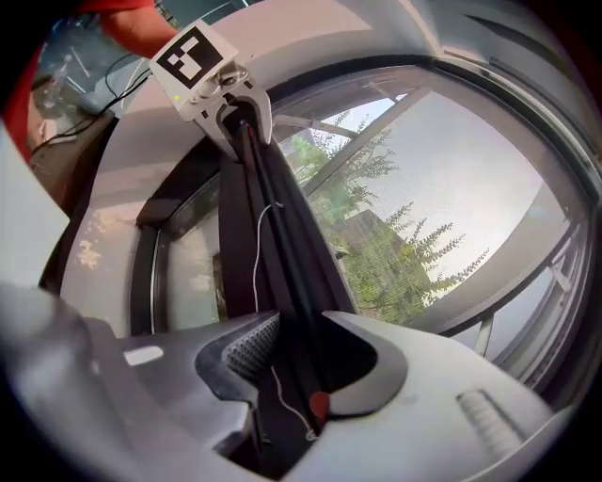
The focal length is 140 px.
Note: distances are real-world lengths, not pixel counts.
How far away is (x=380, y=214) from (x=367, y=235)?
82 mm

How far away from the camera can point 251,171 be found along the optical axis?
0.160 metres

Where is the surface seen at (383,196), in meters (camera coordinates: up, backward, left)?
(0.147, -0.414, -0.268)

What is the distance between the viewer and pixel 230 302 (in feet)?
0.424

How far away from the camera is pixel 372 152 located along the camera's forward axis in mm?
440

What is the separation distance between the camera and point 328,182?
56.4 centimetres

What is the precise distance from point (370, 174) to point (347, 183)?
9.0 centimetres

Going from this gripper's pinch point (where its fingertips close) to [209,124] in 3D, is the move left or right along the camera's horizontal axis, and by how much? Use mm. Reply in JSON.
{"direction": "left", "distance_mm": 118}

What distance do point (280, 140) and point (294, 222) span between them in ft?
1.462

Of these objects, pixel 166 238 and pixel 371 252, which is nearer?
pixel 371 252

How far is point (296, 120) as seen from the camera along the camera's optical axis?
0.360 meters

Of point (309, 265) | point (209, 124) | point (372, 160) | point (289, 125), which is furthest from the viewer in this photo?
point (372, 160)

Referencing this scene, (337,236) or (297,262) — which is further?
(337,236)

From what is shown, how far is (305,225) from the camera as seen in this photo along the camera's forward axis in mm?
120

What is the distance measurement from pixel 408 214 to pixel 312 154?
1.320 feet

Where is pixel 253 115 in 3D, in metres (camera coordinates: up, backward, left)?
(0.337, -0.298, 0.125)

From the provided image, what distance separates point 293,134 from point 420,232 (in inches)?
19.74

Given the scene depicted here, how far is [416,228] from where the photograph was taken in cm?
34.6

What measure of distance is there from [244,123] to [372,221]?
1.549ft

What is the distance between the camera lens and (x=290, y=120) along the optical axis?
1.160 feet

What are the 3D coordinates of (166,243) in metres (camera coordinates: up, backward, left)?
(-0.008, -0.521, 0.617)

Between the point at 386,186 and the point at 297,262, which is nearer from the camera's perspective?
the point at 297,262

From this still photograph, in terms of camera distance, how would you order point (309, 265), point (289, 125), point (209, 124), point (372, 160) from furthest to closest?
point (372, 160)
point (289, 125)
point (209, 124)
point (309, 265)

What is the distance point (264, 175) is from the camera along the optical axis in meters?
0.150

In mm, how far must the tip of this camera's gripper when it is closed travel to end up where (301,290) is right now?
17

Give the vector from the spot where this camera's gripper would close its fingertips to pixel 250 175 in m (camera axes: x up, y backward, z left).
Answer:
(0.133, -0.052, 0.053)
